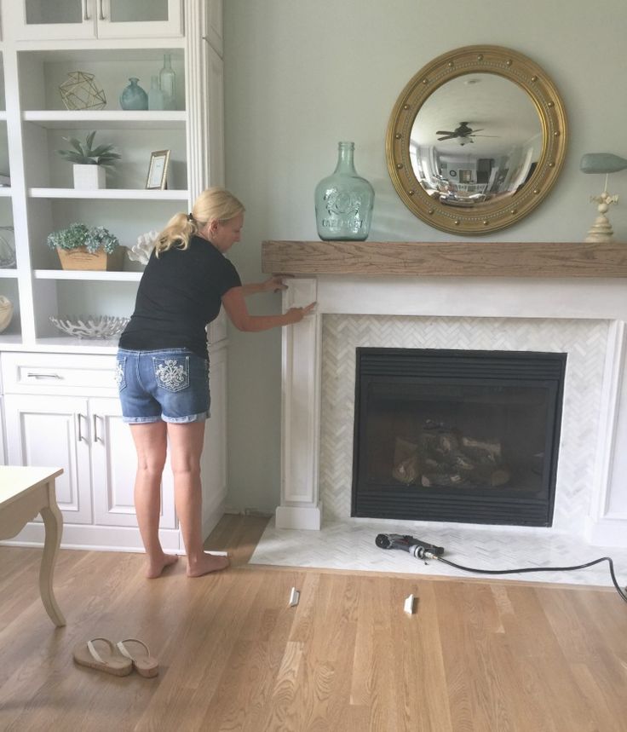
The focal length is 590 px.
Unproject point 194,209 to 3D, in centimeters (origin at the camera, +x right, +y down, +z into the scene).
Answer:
(-44, -58, 217)

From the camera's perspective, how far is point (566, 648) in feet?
6.27

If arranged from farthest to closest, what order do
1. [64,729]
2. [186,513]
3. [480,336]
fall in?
[480,336]
[186,513]
[64,729]

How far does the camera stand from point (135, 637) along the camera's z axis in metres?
1.92

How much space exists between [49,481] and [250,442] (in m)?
1.17

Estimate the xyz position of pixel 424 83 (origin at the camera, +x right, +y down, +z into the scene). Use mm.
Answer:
(473, -1203, 2504)

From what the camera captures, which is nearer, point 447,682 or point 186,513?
point 447,682

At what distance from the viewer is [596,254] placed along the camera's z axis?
7.62ft

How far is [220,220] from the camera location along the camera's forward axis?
215cm

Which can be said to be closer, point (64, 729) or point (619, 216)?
point (64, 729)

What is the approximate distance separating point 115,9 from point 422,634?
260 centimetres

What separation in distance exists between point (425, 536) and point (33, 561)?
5.57 feet

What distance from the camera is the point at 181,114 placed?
234 centimetres

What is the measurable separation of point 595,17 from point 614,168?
650 millimetres

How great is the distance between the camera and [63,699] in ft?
5.38

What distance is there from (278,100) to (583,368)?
1.82m

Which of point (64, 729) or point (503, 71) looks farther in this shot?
point (503, 71)

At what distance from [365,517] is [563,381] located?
112 cm

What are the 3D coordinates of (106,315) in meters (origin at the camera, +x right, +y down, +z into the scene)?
(-0.97, -0.24, 2.76)

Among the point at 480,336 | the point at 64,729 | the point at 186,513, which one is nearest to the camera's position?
the point at 64,729

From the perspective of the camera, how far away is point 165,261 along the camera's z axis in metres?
2.10

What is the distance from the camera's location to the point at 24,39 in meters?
2.33

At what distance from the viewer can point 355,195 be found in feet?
7.99
